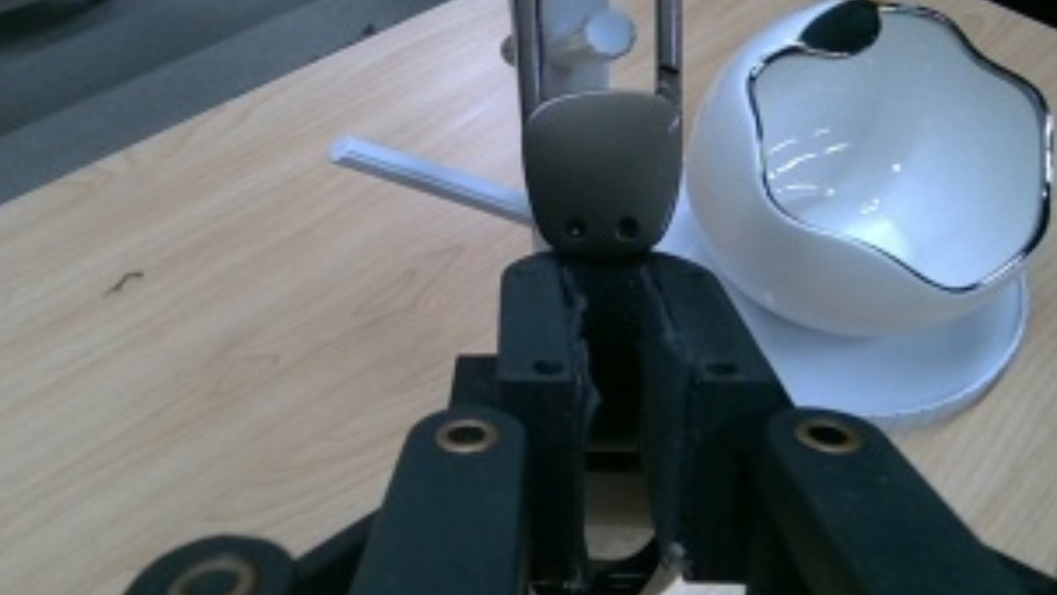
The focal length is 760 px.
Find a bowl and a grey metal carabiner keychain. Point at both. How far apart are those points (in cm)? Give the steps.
Bowl: at (866, 155), depth ≈ 33.5 cm
Grey metal carabiner keychain: at (603, 134), depth ≈ 10.5 cm
Gap across the image ≈ 14.4 cm
Depth gap = 33.5 - 10.5 = 23.0 cm
Distance = √(gap across the image² + depth gap²) = √(14.4² + 23.0²) = 27.1 cm
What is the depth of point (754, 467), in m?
0.078
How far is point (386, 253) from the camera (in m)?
0.372
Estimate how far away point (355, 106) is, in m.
0.447
